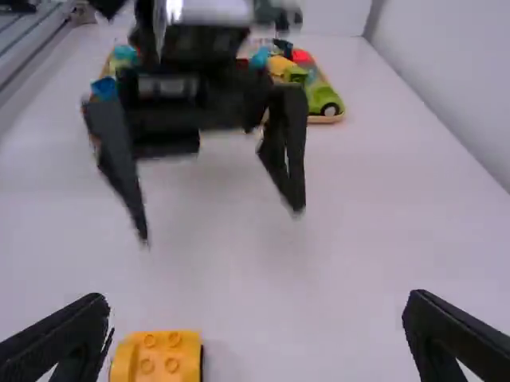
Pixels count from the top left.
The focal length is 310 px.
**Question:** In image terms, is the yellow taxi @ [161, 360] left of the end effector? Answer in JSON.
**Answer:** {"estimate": true}

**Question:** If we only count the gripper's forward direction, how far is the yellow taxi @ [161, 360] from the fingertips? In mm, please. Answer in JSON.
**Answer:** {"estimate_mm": 66}

